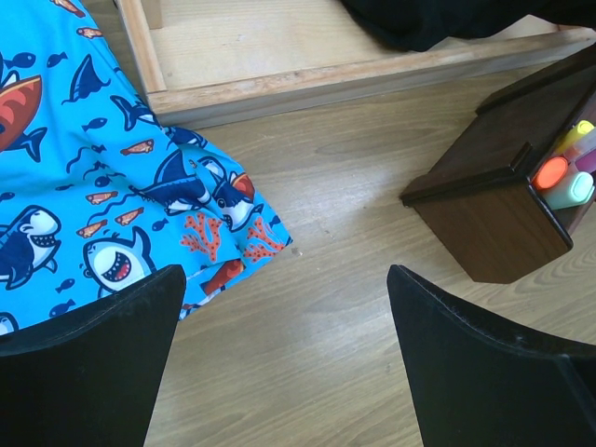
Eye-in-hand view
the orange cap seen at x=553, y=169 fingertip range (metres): 0.237
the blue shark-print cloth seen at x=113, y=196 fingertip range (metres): 0.217
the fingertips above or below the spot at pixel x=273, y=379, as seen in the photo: above
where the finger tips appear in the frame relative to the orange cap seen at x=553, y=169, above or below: below
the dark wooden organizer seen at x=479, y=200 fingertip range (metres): 0.236
